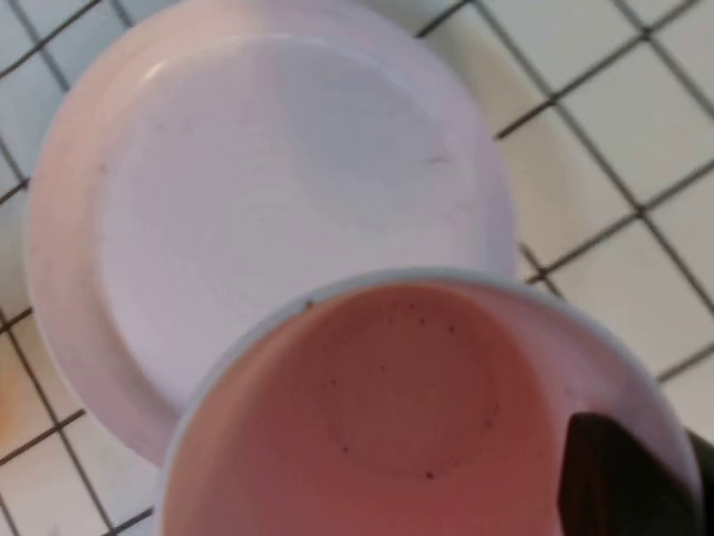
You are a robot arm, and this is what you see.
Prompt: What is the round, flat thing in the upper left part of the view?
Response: A plate

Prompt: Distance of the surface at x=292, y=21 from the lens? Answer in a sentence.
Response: The surface at x=292, y=21 is at a depth of 268 millimeters.

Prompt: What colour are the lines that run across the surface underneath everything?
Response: Black or dark grey

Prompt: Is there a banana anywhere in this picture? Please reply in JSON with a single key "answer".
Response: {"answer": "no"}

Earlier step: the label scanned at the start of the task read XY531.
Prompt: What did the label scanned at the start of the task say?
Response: XY531

